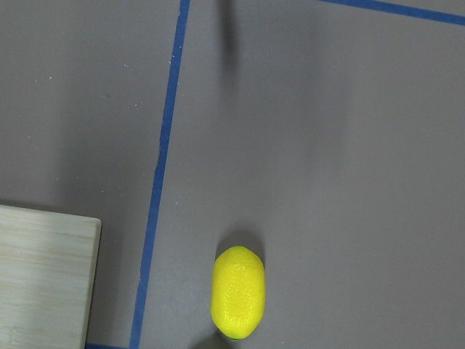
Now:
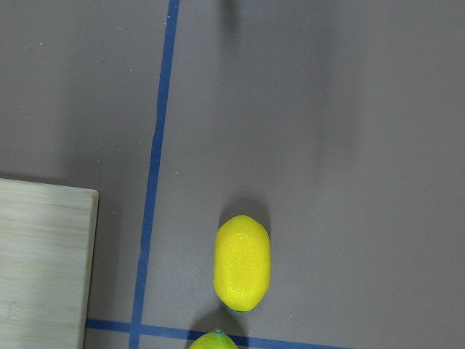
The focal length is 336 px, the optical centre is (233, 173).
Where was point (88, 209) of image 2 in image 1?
[91, 238]
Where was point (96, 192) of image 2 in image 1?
[99, 221]
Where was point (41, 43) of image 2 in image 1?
[50, 77]
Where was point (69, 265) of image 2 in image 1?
[71, 292]
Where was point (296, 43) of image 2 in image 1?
[292, 85]
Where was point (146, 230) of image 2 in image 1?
[146, 258]
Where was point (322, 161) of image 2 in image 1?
[314, 195]
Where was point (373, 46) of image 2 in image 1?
[363, 89]
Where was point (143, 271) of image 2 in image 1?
[142, 298]
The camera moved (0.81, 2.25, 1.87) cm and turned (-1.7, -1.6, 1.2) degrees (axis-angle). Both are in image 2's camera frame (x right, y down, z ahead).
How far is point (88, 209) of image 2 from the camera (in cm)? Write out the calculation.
In image 1: (91, 238)
Lens distortion: small
With the camera's turn undone = (91, 238) rotated by (1.7, 1.6, -1.2) degrees = (104, 230)
Shift in y = 230 - 209 = 21 px
Pixels from centre = 230 - 173 = 57 px
Depth = (focal length · move down - pixels from centre · move ahead) / shift = (336 · 2.25 - 57 · 1.87) / 21 = (756 - 106.59) / 21 = 649.41 / 21 = 30.9 cm
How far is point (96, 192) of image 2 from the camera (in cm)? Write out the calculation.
In image 1: (99, 221)
Lens distortion: small
With the camera's turn undone = (99, 221) rotated by (1.7, 1.6, -1.2) degrees = (111, 213)
Shift in y = 213 - 192 = 21 px
Pixels from centre = 213 - 173 = 40 px
Depth = (focal length · move down - pixels from centre · move ahead) / shift = (336 · 2.25 - 40 · 1.87) / 21 = (756 - 74.8) / 21 = 681.2 / 21 = 32.4 cm
